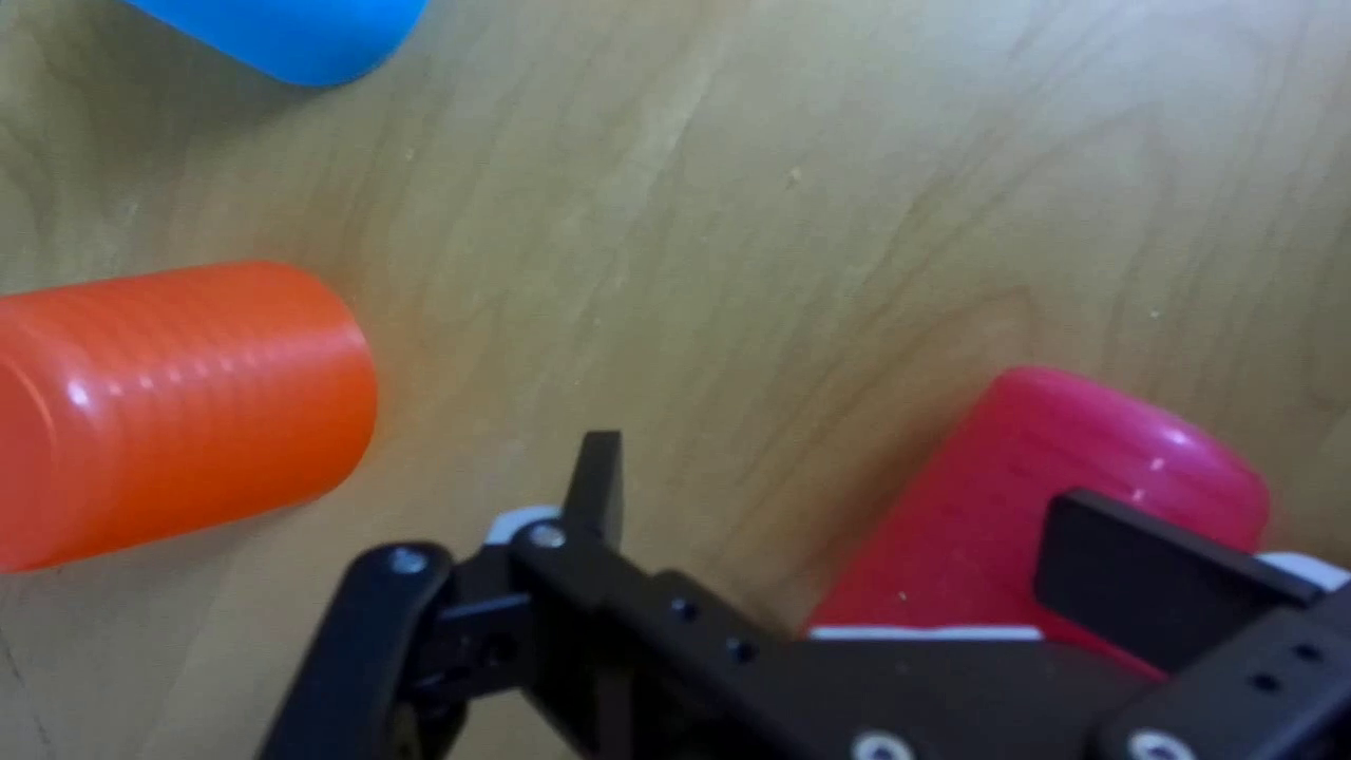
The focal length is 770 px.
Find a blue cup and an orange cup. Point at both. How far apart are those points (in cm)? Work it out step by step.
Blue cup: at (317, 40), depth ≈ 19.8 cm
Orange cup: at (190, 373), depth ≈ 17.5 cm
Difference in the image plane ≈ 8.7 cm
Depth difference = 19.8 − 17.5 = 2.3 cm
Distance = √(difference in the image plane² + depth difference²) = √(8.7² + 2.3²) = 9.0 cm
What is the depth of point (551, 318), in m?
0.220
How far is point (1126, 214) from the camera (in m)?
0.189
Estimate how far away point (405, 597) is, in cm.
9.9
